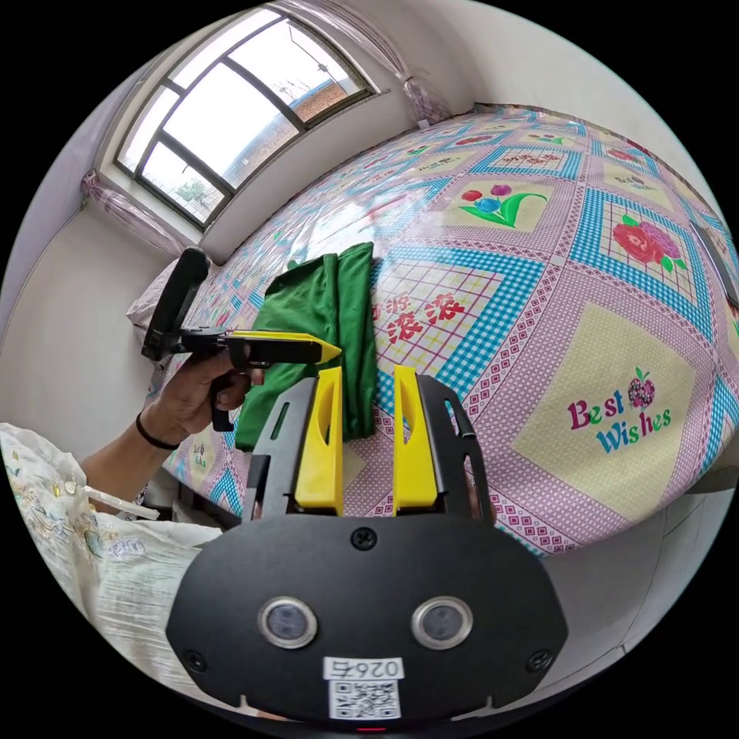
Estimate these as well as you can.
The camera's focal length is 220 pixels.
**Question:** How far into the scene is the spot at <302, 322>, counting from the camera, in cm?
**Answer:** Approx. 45.2 cm.

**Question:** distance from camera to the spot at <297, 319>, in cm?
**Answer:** Approx. 47.0 cm.

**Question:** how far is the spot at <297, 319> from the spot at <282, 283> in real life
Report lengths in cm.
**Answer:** Approx. 23.2 cm.

